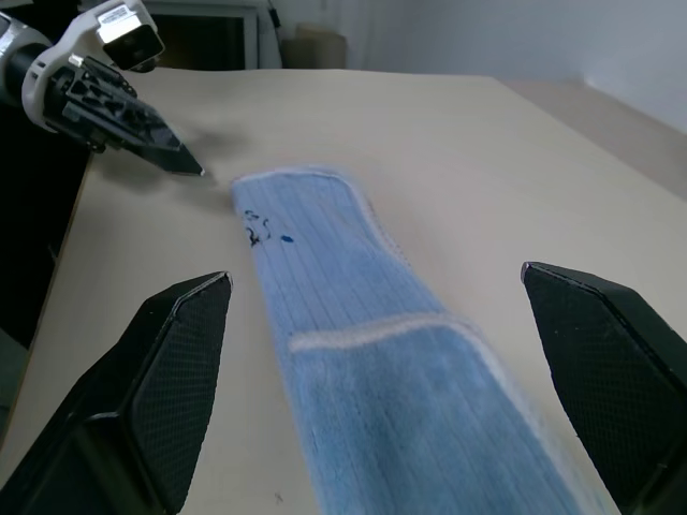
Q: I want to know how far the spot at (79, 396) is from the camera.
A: 5.8 centimetres
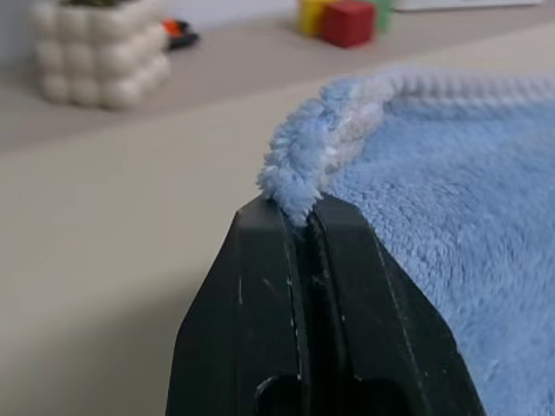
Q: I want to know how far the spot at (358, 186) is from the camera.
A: 10.5 centimetres
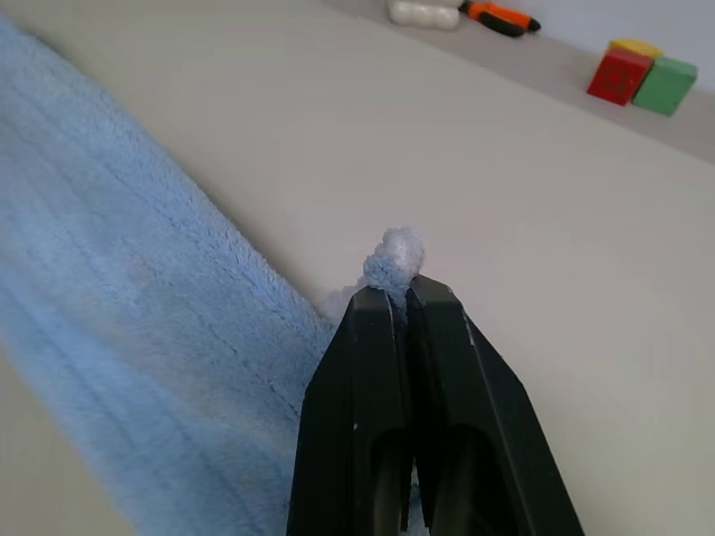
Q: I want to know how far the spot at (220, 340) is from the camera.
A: 11.2 centimetres
